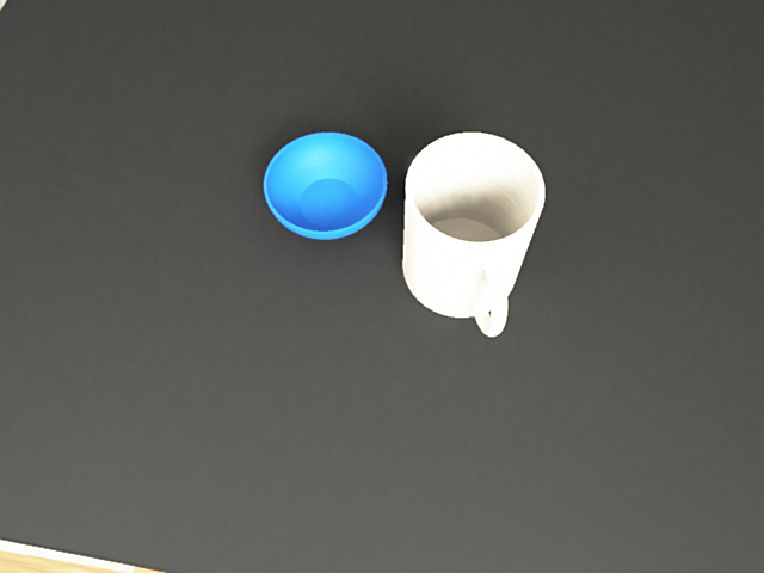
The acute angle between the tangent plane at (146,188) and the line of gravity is 90°.
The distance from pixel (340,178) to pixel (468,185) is 11.7 cm.
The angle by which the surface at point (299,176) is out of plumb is 53°.
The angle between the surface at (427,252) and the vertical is 0°.
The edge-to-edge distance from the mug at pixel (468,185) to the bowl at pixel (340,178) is 2.7 cm.
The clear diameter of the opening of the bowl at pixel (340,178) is 9.3 cm.
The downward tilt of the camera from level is 63°.
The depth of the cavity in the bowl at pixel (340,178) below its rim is 3.0 cm.
